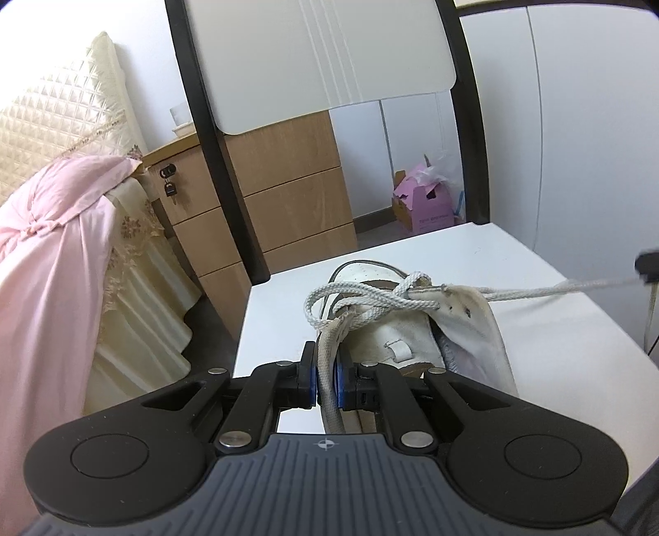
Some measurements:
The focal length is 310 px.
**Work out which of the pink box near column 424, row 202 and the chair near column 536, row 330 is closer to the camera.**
The chair.

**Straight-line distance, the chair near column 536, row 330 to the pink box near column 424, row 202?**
Approx. 62.1 cm.

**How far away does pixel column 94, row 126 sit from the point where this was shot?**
Approx. 65.8 cm.

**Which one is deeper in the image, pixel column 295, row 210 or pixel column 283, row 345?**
Pixel column 295, row 210.

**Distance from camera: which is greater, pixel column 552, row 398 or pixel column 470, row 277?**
Pixel column 470, row 277.

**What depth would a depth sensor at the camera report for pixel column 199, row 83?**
Approx. 27.6 cm.

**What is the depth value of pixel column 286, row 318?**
Approx. 32.0 cm.

